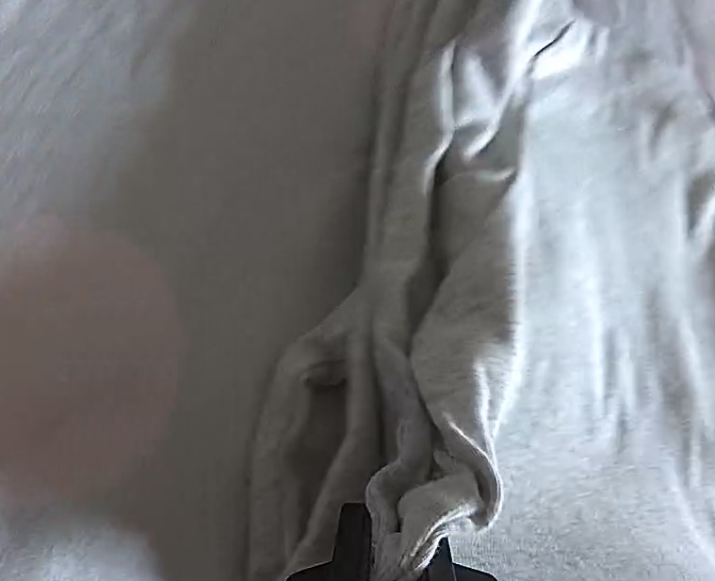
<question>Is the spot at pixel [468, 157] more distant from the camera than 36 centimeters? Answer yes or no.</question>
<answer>No.</answer>
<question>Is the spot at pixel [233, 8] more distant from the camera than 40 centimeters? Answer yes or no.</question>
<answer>No.</answer>
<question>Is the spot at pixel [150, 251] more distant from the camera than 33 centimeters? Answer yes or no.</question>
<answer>No.</answer>
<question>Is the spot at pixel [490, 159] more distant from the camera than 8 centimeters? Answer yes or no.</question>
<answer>Yes.</answer>
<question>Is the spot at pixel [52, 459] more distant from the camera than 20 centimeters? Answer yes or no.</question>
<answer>No.</answer>
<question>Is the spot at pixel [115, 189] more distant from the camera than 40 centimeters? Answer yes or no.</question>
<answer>No.</answer>
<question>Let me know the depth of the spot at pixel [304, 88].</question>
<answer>About 19.1 centimeters.</answer>
